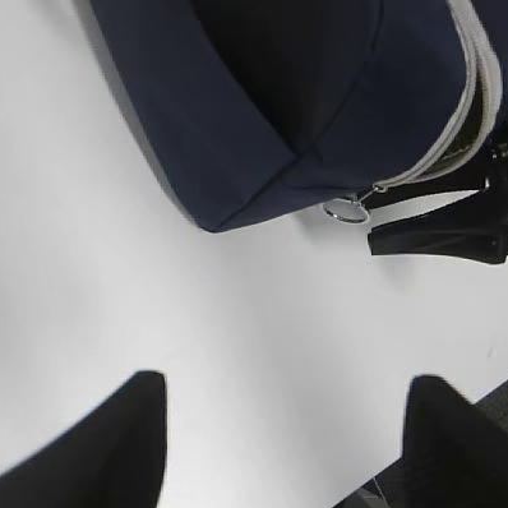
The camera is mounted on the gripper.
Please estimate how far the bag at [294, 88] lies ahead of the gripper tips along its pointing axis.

Estimated 15.4 cm.

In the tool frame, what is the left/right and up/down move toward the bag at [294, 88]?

The gripper should go 0.1 cm to the right and 5.6 cm up.

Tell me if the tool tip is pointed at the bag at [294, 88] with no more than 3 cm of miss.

no

